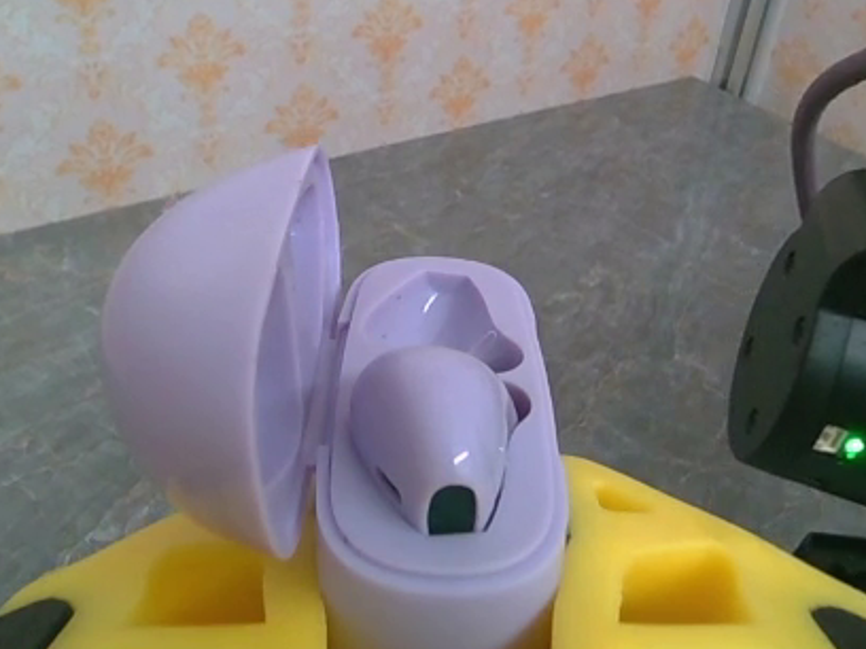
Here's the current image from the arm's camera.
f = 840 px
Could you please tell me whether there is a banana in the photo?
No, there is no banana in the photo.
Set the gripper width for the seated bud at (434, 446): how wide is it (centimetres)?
1.3cm
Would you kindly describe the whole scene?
Yellow gripper fingers are around a lavender earbud case with its lid open, and one of its two slots is empty. Behind it is a grey, stone-like surface that meets a pale wall with an orange floral pattern. A black device with a green light and a cable is at the right edge.
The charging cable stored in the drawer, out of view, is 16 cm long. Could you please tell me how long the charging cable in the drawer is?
16 cm
